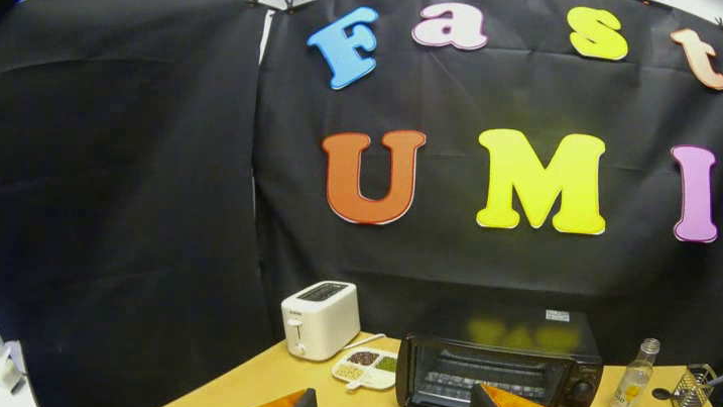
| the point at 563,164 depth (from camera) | 66 centimeters. |
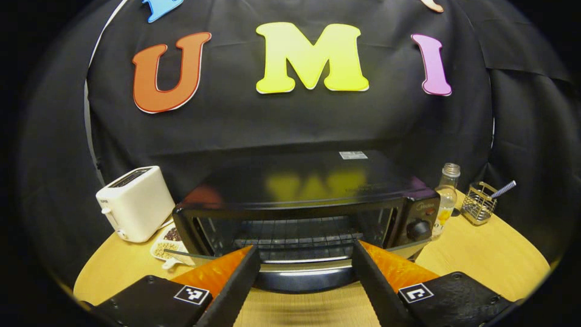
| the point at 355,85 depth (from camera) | 49 centimeters. |
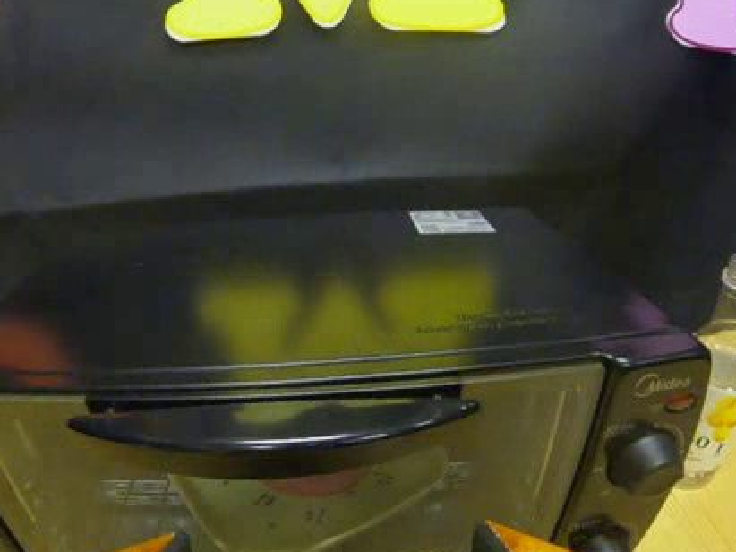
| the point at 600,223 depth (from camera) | 58 centimeters. |
